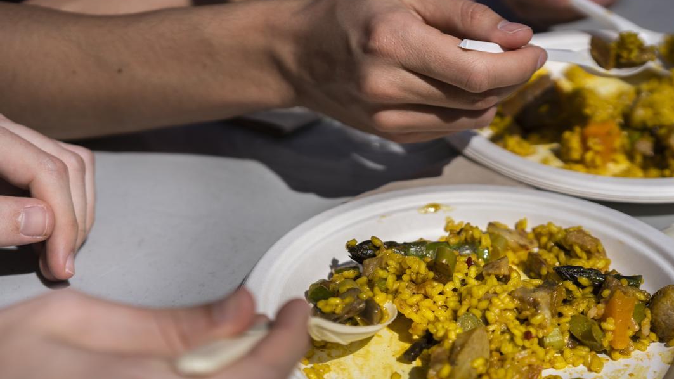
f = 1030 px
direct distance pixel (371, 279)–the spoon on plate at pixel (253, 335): 20.1 cm
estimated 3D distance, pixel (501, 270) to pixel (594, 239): 7.5 cm
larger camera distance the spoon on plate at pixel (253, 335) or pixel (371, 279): Pixel (371, 279)
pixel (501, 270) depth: 65.6 cm
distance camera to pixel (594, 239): 68.7 cm
